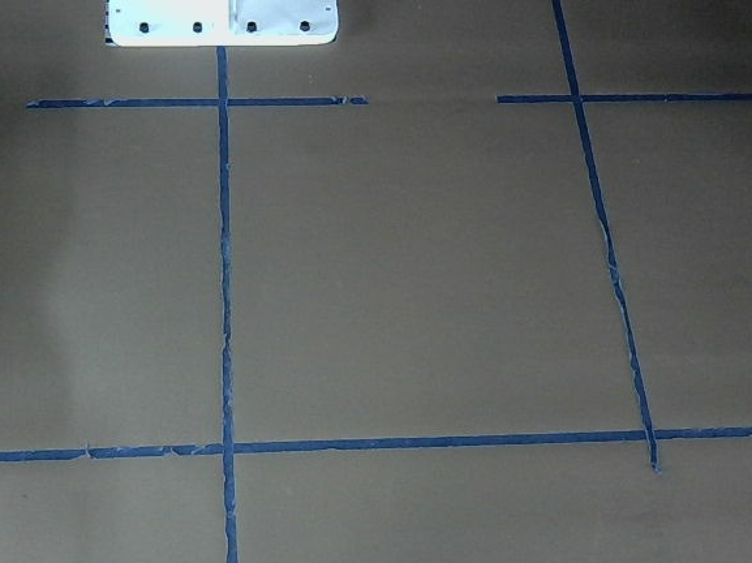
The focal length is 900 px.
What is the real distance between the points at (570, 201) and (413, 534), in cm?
40.5
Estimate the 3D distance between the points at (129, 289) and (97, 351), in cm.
7.0
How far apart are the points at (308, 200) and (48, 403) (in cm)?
33.9
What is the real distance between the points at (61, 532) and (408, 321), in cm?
38.3
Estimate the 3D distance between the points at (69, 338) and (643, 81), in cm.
70.3
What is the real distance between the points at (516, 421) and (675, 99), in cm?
45.0
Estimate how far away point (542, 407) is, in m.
0.861
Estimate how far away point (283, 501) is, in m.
0.814
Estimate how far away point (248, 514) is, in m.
0.810
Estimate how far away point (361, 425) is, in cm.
84.7
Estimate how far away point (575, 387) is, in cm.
87.6
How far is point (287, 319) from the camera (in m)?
0.888
